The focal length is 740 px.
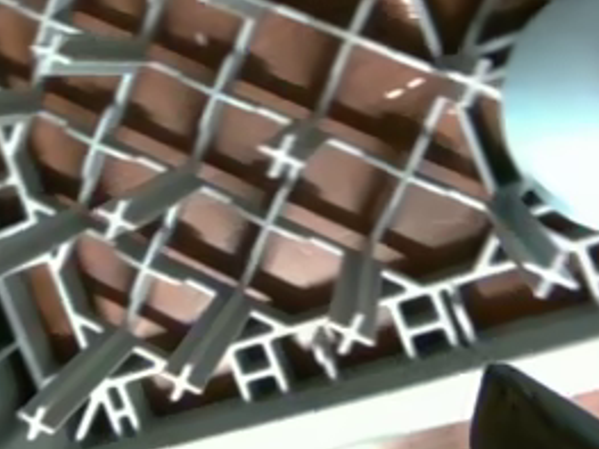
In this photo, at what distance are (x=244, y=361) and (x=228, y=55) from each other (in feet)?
0.399

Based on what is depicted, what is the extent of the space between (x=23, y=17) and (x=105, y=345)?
0.142m

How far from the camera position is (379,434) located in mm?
287

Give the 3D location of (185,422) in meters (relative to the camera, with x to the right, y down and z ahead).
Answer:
(-0.048, 0.082, 0.311)

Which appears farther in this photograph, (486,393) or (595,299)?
(595,299)

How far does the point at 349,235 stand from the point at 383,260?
0.052 feet

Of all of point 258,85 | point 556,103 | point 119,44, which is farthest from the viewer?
point 258,85

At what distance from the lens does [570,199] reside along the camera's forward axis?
0.216 meters

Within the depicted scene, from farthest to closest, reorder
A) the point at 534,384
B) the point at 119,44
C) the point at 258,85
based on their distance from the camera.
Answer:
1. the point at 258,85
2. the point at 119,44
3. the point at 534,384

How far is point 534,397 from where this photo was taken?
100 mm

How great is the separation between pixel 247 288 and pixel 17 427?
0.112 meters

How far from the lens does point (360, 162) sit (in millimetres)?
294

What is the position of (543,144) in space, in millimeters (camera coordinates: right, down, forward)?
(63, -22, 210)

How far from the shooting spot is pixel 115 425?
315 mm

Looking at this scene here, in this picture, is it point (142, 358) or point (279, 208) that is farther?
point (142, 358)

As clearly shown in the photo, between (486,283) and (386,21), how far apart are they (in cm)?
10.3

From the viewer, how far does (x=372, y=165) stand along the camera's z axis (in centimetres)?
29.3

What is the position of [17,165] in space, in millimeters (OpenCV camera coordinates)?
(-119, -25, 297)

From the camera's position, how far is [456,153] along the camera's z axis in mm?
281

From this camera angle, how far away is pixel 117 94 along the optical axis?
284mm

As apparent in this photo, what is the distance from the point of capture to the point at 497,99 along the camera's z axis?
10.55 inches

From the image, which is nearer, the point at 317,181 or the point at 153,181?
the point at 153,181

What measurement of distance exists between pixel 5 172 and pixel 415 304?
0.591 ft
